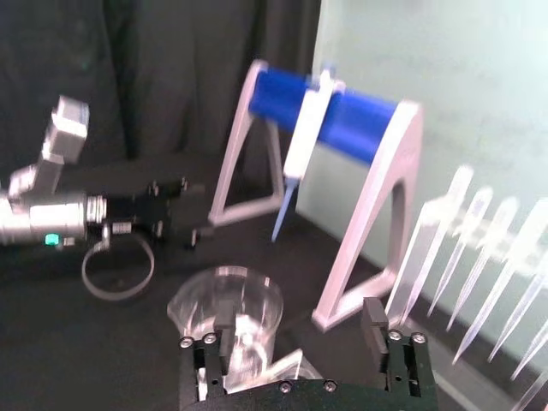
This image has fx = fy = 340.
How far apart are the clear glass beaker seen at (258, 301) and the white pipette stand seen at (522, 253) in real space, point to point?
Approximately 0.245 m
